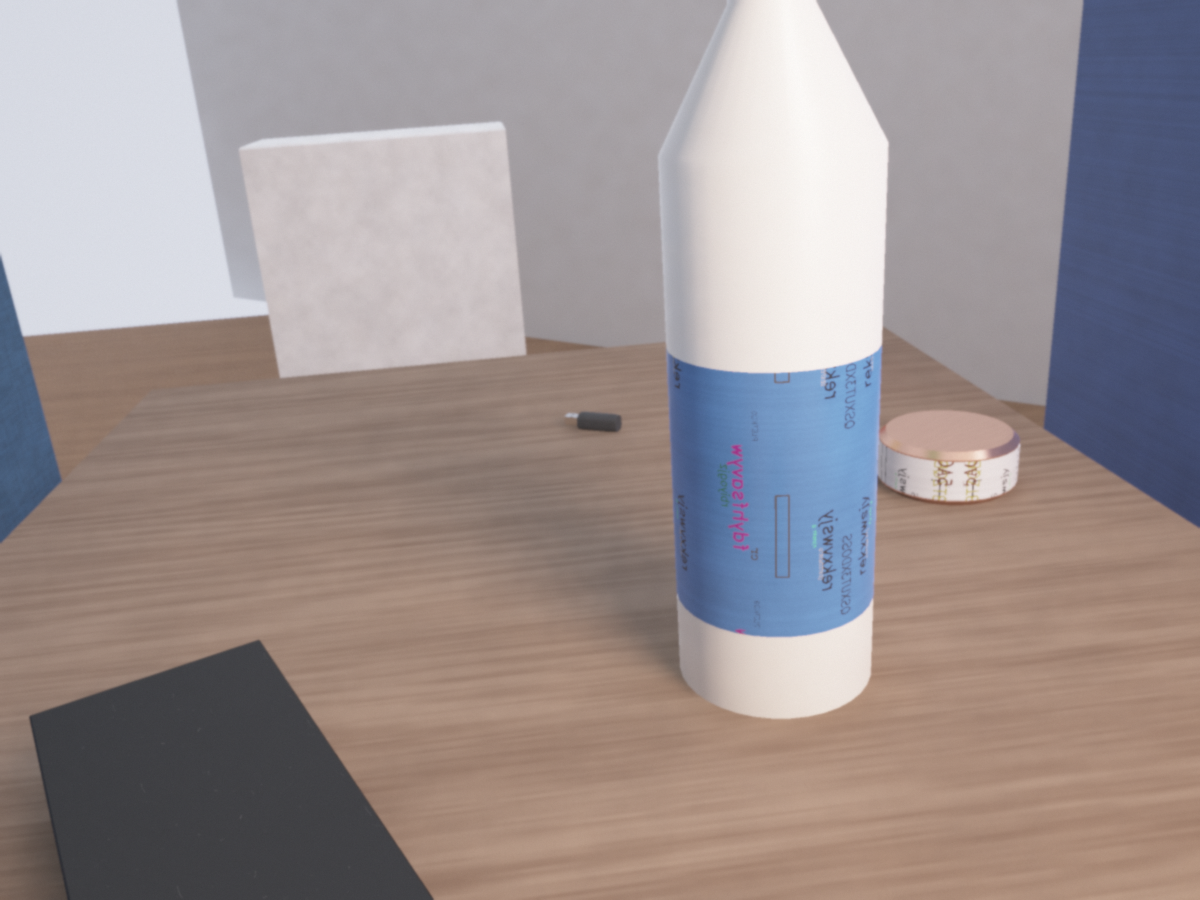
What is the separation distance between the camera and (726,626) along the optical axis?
17.28 inches

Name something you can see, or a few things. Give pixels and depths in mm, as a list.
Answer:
- plug (594,421): 795 mm

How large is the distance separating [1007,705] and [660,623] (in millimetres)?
167

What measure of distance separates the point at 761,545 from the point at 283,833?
205 mm

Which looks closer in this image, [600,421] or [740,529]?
[740,529]

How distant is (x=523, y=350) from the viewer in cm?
209.1

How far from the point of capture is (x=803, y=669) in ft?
1.44

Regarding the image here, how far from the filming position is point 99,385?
13.388ft

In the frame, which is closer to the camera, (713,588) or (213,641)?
(713,588)

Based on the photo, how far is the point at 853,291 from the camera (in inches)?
15.26

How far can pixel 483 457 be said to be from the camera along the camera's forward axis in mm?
764

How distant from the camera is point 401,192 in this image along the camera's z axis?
1.96 m

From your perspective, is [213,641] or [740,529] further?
[213,641]

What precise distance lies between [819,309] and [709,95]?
88mm

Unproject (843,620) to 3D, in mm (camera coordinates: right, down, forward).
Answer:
(102, 72, 436)

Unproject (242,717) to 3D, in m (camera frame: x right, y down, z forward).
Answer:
(-0.134, 0.101, 0.390)

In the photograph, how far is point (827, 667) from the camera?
17.33 inches

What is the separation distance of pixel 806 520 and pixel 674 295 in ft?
0.34
